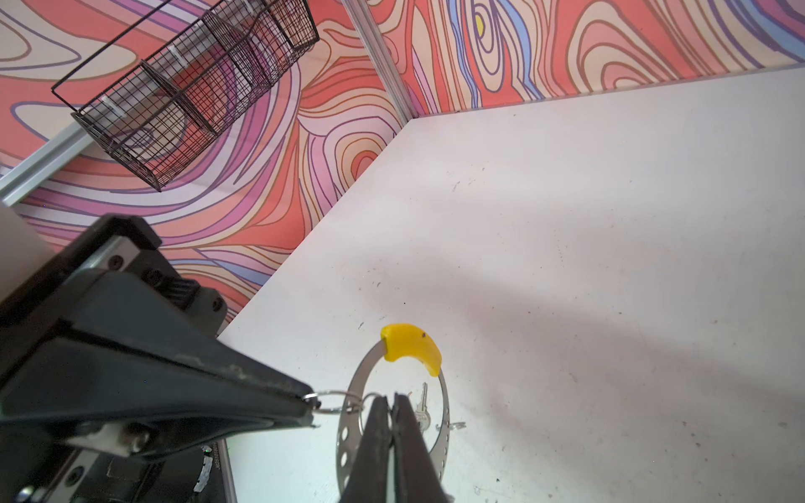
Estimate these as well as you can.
- Vertical gripper aim correction toward the silver key (wrist cam): Down.
- camera range to the silver key: 27.2 cm.
- the silver key left-right offset from the jaws: Right 4.1 cm.
